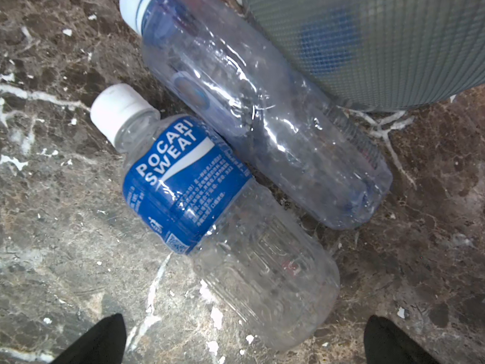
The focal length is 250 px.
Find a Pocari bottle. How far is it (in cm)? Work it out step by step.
Location: (192, 191)
Edges: (101, 93), (319, 325)
Apparent size = √((319 − 101)² + (325 − 93)²) = 318 px
Actual size ≈ 16.0 cm
Distance from the camera = focal length × actual size / apparent size = 250 × 16.0 / 318 = 12.6 cm
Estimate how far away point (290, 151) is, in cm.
13.4
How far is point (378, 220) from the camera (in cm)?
18.6
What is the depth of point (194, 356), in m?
0.18
